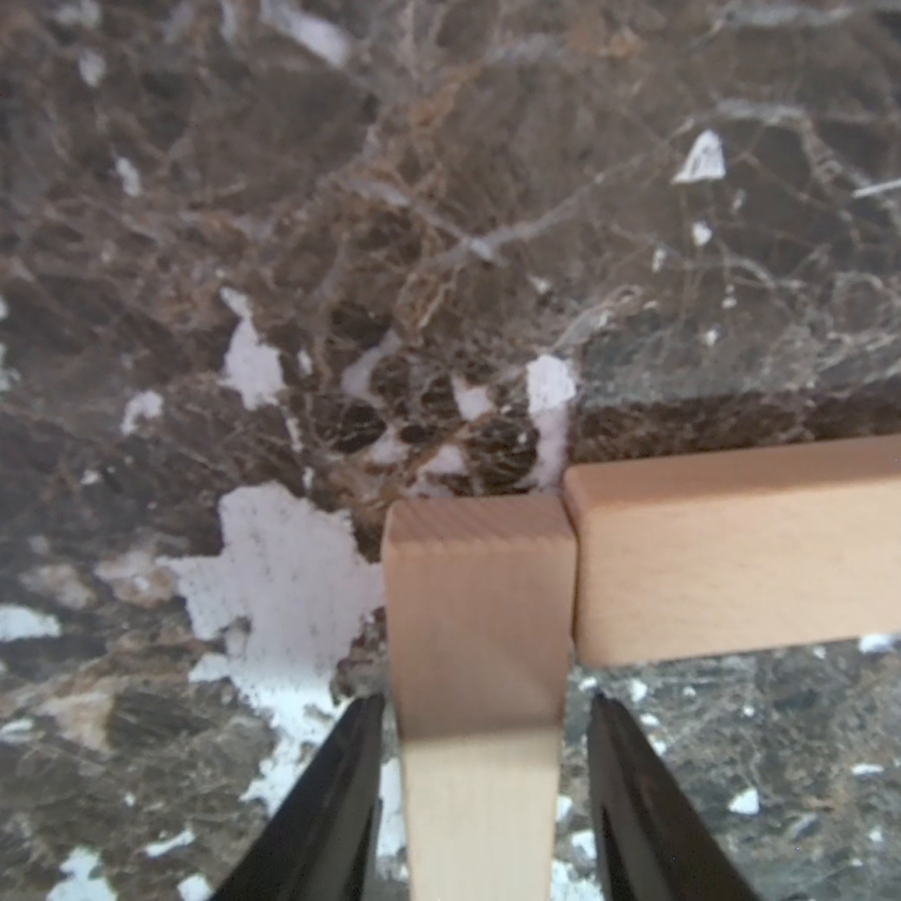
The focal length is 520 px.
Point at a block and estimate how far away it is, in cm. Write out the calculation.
Position in the image: (839, 539)
Endpoints: (846, 441), (865, 634)
Apparent span = √((865 − 846)² + (634 − 441)²) = 194 px
Physical span ≈ 3.3 cm
Depth = focal length × physical span ÷ apparent span = 520 × 3.3 ÷ 194 = 8.8 cm
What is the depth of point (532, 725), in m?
0.087
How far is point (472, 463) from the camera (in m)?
0.087
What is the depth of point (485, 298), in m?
0.077
